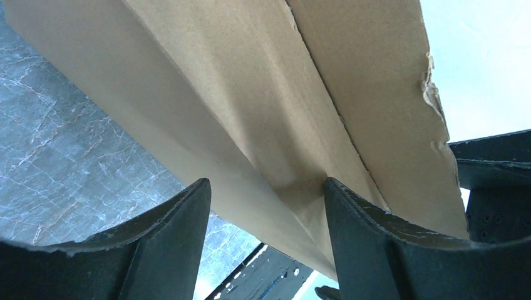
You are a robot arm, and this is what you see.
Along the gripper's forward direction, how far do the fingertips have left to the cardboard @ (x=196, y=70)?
8 millimeters

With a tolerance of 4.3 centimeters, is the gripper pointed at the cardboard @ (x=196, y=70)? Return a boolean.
false

